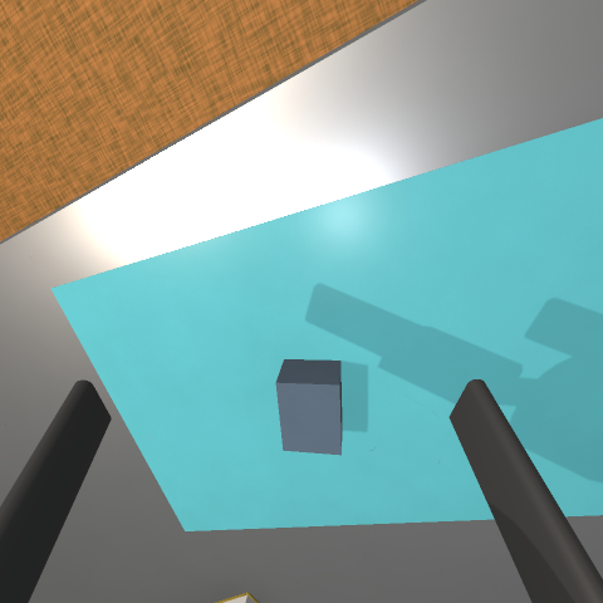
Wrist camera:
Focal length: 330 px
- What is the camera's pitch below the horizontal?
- 68 deg
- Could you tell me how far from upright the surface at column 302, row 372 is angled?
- 0 deg
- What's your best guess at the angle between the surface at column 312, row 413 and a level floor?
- 0 deg
